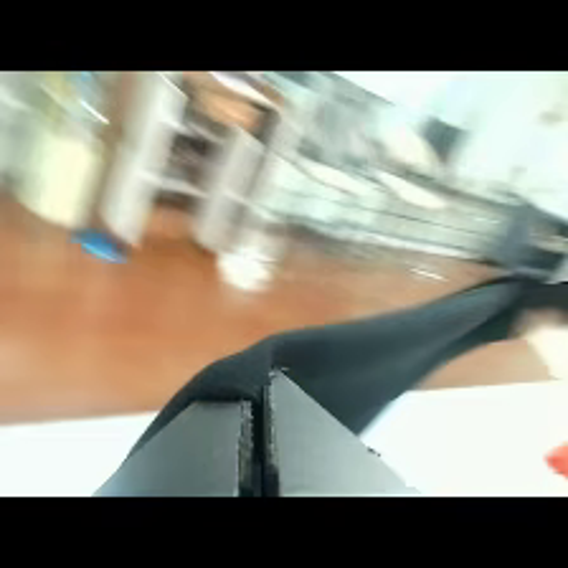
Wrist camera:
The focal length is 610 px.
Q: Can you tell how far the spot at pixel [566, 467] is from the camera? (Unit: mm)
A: Roughly 1436 millimeters from the viewpoint.
